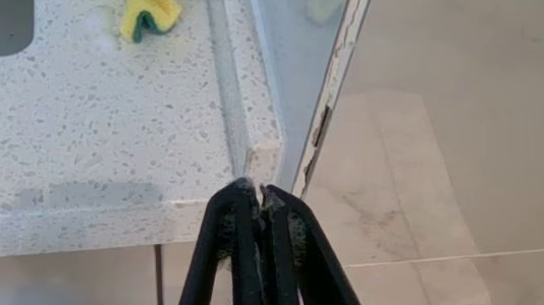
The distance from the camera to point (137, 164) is thirty-one centimetres.
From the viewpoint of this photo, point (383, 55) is twenty-one centimetres away.
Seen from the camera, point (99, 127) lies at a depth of thirty-one centimetres.
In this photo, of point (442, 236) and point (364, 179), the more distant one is point (442, 236).
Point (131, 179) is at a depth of thirty centimetres.
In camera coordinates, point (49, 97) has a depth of thirty-two centimetres.
